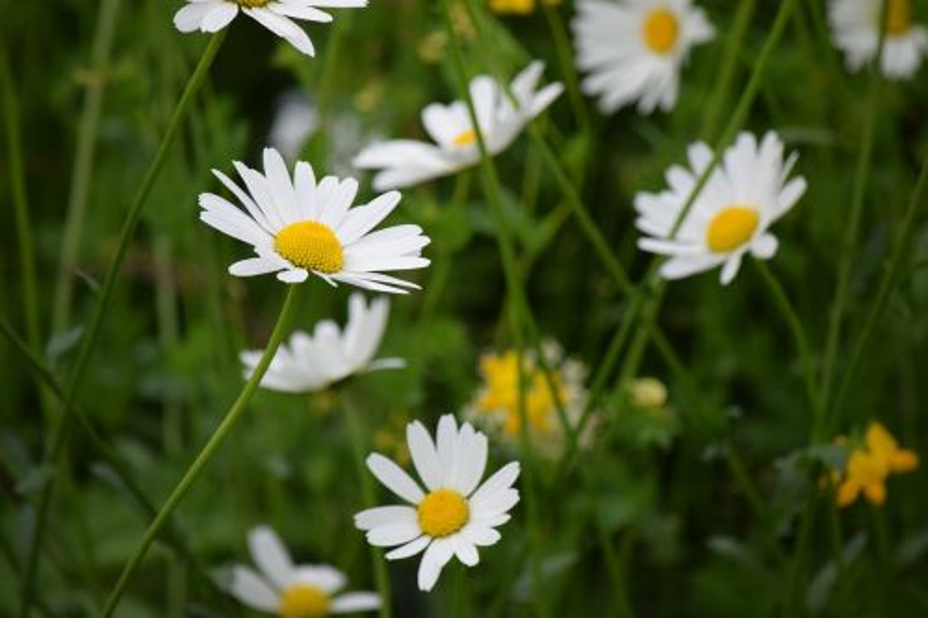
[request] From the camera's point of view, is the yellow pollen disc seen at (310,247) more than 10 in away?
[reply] Yep
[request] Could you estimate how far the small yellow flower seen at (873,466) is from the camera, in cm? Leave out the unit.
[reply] 52.5
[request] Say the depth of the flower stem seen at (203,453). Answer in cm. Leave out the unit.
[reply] 40.4
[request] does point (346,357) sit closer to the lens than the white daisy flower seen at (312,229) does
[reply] Nope
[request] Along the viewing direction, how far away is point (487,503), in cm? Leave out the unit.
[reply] 42.7
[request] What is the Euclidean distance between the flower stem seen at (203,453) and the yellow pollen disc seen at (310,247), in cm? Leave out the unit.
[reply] 4.7
